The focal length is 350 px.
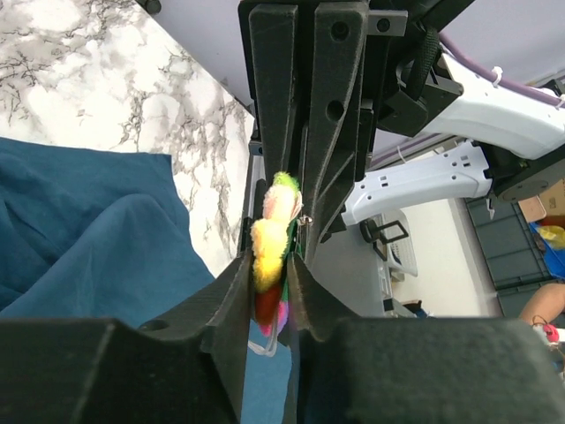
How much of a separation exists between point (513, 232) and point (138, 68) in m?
2.361

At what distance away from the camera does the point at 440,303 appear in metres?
2.197

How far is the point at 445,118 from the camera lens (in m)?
0.315

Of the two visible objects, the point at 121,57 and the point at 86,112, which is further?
the point at 121,57

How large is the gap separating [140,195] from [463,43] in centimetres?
60.0

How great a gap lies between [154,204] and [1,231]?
0.137m

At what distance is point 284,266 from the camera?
136 mm

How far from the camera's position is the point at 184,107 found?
1.709ft

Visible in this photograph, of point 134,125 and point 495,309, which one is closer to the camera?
point 134,125

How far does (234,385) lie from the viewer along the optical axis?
100 mm

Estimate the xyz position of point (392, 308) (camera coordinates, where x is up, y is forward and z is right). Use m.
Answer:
(-0.237, 0.886, 0.274)

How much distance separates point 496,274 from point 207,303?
7.975ft

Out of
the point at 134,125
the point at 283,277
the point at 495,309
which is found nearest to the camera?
the point at 283,277

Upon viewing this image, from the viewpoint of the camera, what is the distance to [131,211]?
0.331 metres

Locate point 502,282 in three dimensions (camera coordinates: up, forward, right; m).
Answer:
(-0.397, 2.069, 1.313)

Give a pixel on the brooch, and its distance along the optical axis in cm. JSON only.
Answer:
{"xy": [269, 244], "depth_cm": 12.8}

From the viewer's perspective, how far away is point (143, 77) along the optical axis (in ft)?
1.547

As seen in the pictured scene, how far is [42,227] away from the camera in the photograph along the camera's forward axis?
29.8 centimetres
